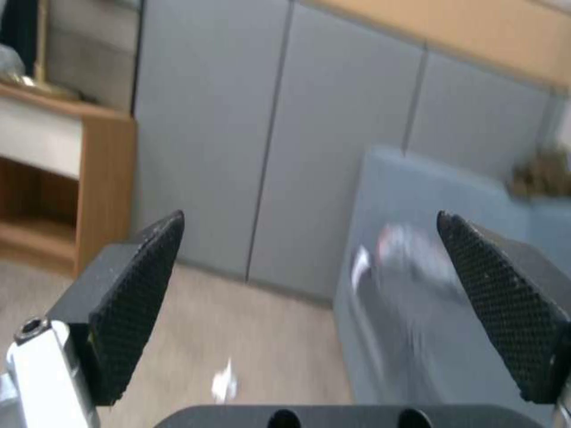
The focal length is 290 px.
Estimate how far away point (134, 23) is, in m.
1.18
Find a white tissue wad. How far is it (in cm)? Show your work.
Pixel: (223, 383)
Edge pixels: (212, 381), (237, 381)
Apparent size = 237 - 212 = 25 px
True size ≈ 7.1 cm
Distance = focal length * true size / apparent size = 290 * 7.1 / 25 = 82.4 cm
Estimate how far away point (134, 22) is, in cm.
118.1
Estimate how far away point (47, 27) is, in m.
1.04
